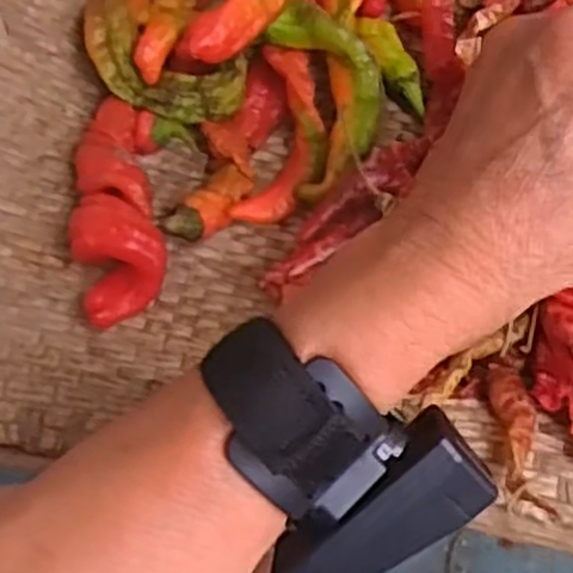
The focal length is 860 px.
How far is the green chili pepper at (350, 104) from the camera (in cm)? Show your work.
Endpoints: (301, 0), (358, 159)
True span ~ 8.3 cm
Apparent span = sqrt((358 - 301)**2 + (159 - 0)**2) = 169 px
Distance = focal length * true span / apparent span = 860 * 8.3 / 169 = 42.2 cm
